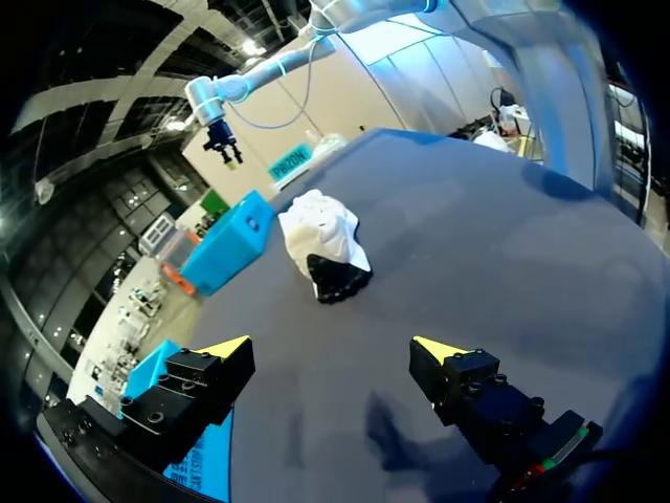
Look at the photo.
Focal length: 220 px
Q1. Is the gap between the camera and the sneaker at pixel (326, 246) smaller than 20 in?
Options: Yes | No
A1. Yes

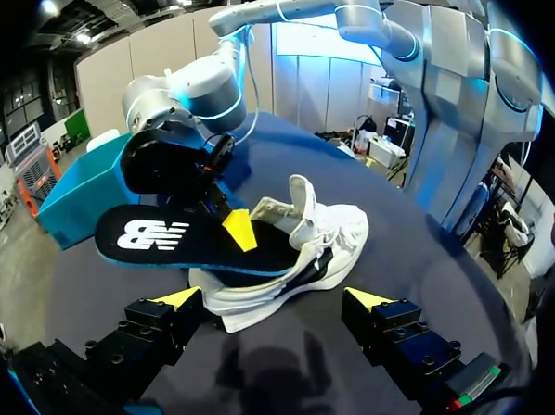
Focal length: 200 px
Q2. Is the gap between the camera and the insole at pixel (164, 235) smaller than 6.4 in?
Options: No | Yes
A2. Yes

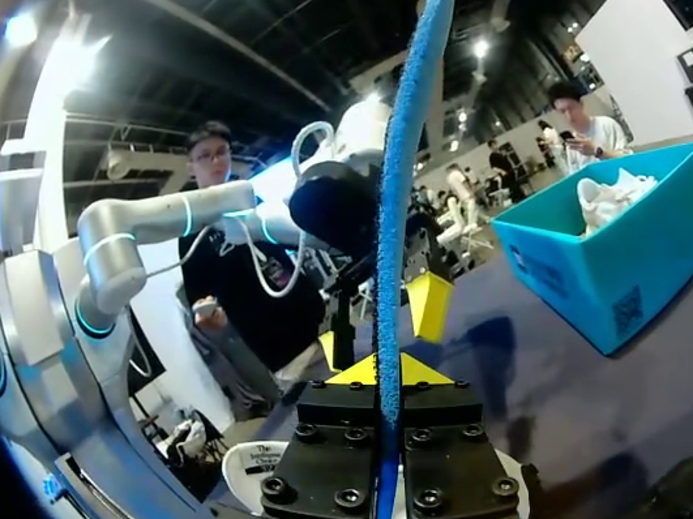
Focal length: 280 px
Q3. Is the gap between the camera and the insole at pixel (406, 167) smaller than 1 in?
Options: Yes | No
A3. No

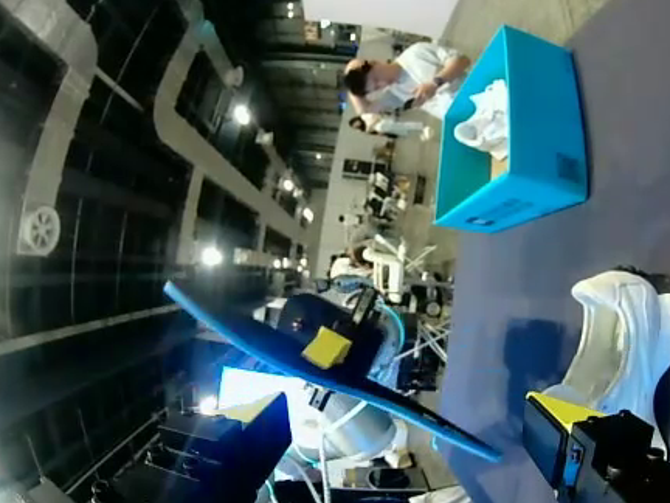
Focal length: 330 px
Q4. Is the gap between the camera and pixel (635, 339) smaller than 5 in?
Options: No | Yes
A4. No

